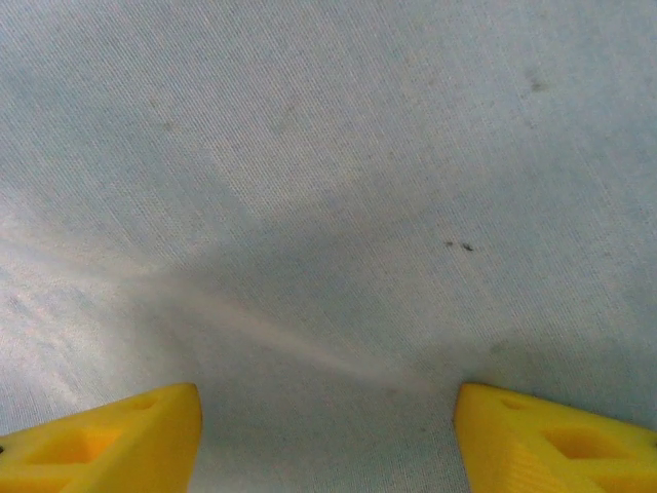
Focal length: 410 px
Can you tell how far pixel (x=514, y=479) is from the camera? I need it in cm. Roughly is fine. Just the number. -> 7
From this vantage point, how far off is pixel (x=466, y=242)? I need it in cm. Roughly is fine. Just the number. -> 8
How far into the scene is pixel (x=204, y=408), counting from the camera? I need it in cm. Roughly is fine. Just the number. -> 10
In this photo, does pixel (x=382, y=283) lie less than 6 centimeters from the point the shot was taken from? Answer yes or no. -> No
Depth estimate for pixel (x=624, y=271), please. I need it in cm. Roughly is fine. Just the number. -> 8
